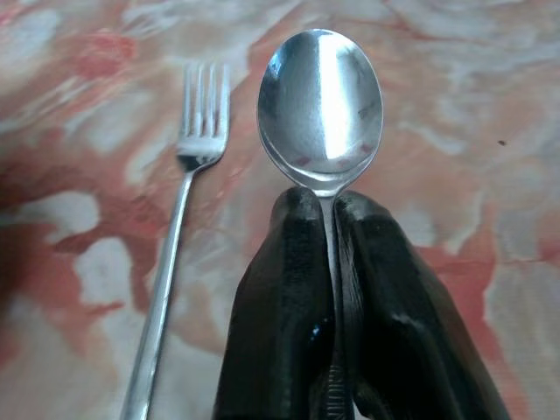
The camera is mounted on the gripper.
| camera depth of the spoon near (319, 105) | 4.6 in |
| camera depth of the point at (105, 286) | 5.6 in |
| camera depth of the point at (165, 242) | 5.7 in |
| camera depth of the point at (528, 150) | 6.4 in |
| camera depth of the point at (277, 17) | 8.6 in |
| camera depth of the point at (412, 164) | 6.3 in |
